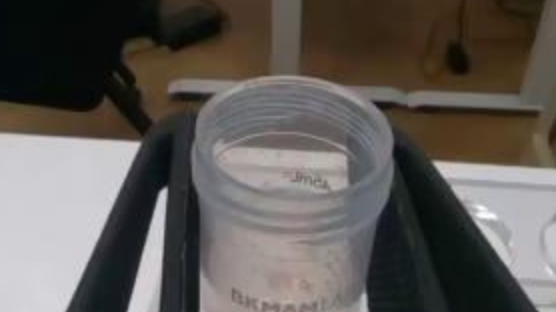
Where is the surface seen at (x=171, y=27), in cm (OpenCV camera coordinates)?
(-31.0, -37.1, 185.7)

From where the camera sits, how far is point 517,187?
0.271m

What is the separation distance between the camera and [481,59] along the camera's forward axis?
71.65 inches

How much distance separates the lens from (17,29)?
2.669ft

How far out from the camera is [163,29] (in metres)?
1.854

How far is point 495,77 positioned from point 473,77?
0.056 metres

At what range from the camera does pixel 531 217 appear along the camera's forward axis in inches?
10.10

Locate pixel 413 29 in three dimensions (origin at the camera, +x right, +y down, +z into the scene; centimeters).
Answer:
(39.4, -37.4, 195.8)

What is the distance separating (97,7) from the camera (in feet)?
2.782

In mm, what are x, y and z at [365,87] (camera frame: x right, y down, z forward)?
(214, -172, 1652)

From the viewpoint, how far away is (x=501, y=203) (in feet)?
0.863

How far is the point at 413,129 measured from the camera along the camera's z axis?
155.0 cm

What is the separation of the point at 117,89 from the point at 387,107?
0.787 meters

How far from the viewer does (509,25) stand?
1.981 m
